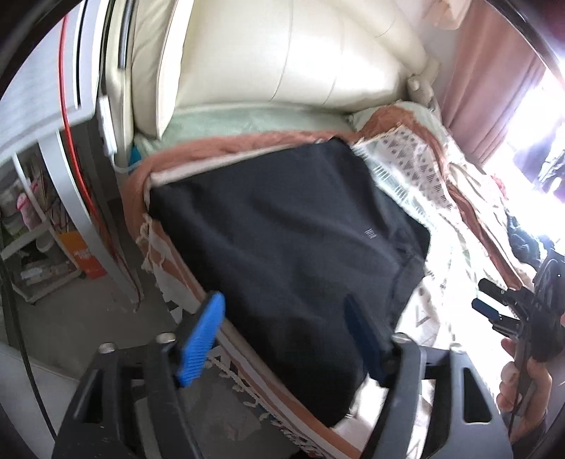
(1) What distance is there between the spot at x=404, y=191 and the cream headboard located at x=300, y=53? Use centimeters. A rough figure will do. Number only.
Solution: 45
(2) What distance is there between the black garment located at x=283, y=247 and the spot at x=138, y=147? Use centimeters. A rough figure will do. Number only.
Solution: 32
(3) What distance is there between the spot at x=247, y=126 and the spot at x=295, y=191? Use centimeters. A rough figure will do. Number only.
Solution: 31
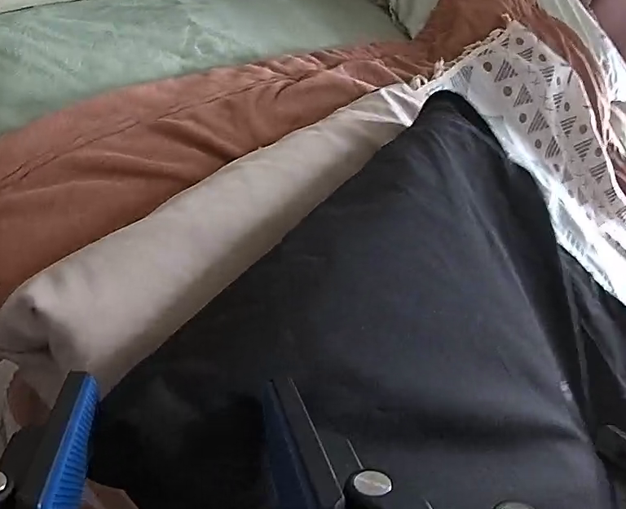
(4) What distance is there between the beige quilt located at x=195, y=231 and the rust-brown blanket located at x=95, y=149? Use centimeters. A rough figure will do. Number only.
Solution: 10
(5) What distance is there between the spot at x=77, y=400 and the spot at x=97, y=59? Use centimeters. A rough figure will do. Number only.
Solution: 28
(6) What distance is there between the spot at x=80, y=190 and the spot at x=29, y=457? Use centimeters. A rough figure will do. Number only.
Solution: 17
